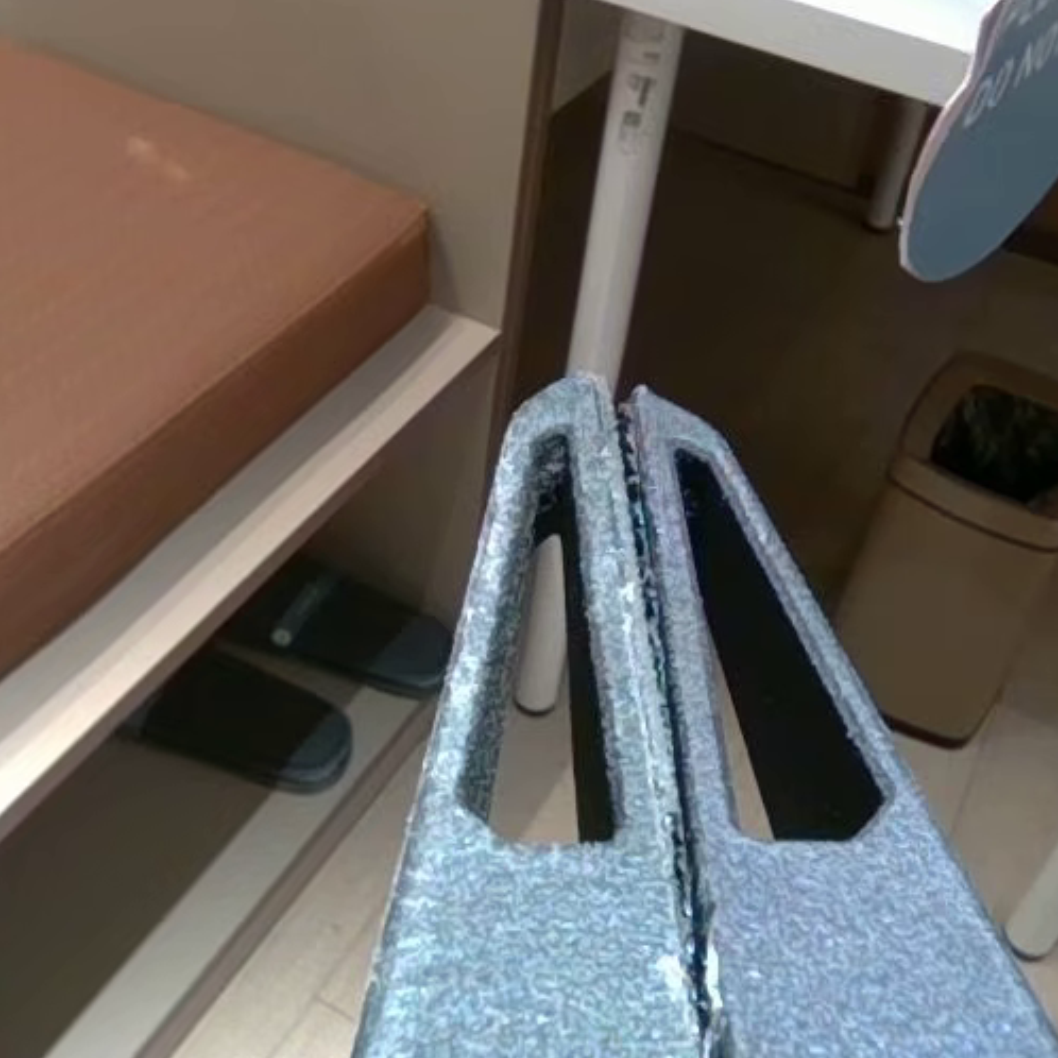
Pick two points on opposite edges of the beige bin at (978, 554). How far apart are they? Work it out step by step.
Real size ≈ 14.6 cm
Endpoints: (878, 507), (1041, 584)
Size in the image = √((1041 − 878)² + (584 − 507)²) = 180 px
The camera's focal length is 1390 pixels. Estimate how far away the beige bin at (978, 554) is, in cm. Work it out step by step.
Depth = focal length × real size ÷ size in the image = 1390 × 14.6 ÷ 180 = 112.7 cm
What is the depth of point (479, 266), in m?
0.976
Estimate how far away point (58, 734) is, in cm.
69.3
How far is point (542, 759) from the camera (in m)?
1.221
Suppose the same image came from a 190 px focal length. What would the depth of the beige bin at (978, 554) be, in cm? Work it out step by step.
Depth = focal length × real size ÷ size in the image = 190 × 14.6 ÷ 180 = 15.4 cm
